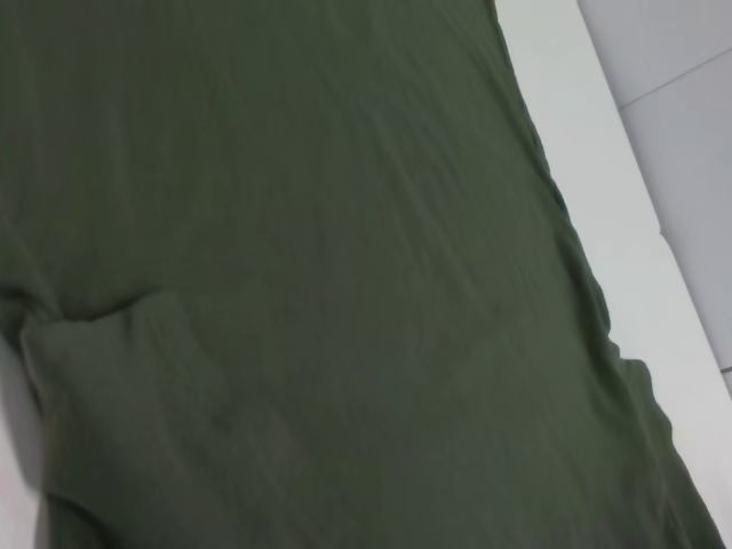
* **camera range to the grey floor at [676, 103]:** 91 cm
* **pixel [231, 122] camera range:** 31 cm
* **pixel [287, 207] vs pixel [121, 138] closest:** pixel [121, 138]
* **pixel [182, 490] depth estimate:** 22 cm
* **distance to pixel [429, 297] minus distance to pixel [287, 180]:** 6 cm
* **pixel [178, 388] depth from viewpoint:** 24 cm
